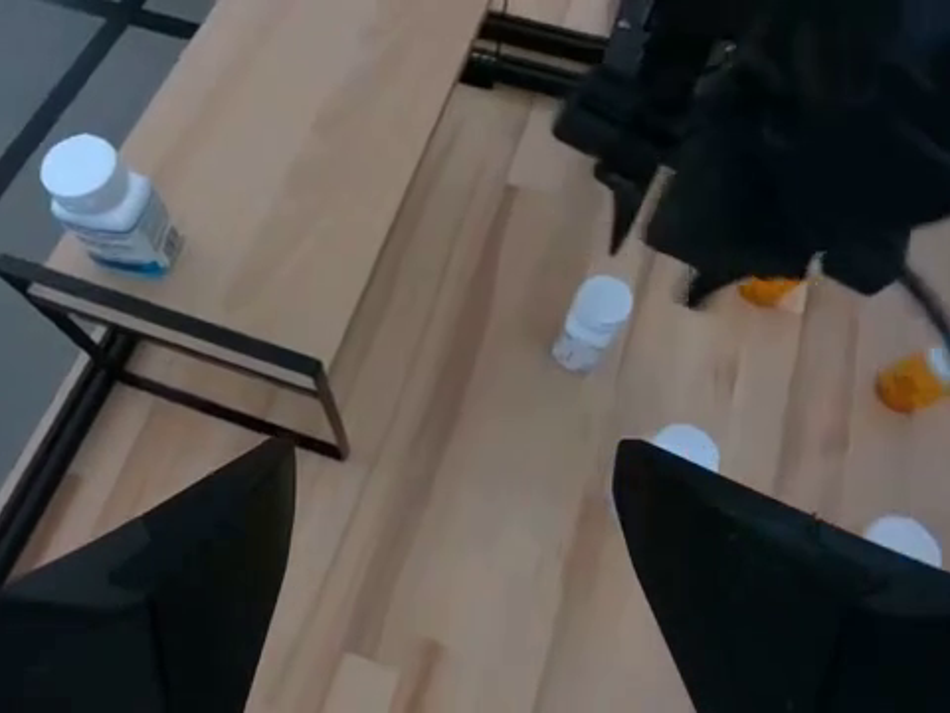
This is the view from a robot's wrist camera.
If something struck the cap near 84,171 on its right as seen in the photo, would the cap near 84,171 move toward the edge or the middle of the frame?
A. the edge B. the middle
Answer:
A
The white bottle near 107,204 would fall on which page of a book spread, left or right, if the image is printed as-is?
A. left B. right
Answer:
A
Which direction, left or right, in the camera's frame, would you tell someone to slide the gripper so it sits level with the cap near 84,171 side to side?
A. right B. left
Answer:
B
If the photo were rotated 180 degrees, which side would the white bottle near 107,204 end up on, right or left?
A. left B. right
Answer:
B
